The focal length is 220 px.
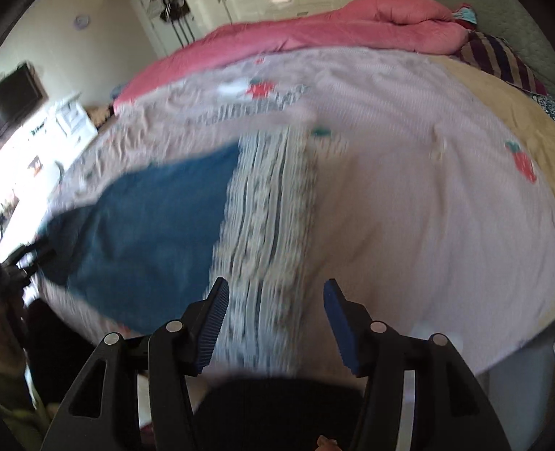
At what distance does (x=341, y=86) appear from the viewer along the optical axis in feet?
0.98

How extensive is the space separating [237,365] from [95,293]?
212 mm

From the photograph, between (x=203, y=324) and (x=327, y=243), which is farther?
(x=327, y=243)

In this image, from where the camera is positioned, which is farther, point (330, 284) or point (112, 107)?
point (112, 107)

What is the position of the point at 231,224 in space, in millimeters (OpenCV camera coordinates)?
(-37, -1, 177)

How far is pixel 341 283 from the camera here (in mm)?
147

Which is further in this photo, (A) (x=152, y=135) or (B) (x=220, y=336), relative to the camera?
(A) (x=152, y=135)

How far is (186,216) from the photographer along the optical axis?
202 millimetres

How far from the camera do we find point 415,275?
132mm

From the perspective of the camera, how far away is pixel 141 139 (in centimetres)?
43.9

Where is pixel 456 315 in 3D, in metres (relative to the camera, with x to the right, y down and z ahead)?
(0.134, 0.066, 0.115)

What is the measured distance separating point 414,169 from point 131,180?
356mm

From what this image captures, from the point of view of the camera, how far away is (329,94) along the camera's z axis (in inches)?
11.58

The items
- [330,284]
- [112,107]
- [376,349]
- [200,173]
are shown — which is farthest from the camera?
[112,107]

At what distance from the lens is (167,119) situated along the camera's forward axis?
1.489ft

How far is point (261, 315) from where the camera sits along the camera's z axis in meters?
0.13

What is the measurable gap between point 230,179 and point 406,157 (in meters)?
0.18

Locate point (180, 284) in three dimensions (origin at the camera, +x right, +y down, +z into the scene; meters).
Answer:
(-0.082, 0.050, 0.171)

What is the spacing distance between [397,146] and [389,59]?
37.4cm

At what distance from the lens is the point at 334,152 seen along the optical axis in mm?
219

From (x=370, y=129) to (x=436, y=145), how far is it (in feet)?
0.27

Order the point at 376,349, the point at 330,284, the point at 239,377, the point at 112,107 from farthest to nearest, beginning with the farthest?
the point at 112,107 > the point at 239,377 > the point at 330,284 > the point at 376,349

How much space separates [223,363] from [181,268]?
88mm
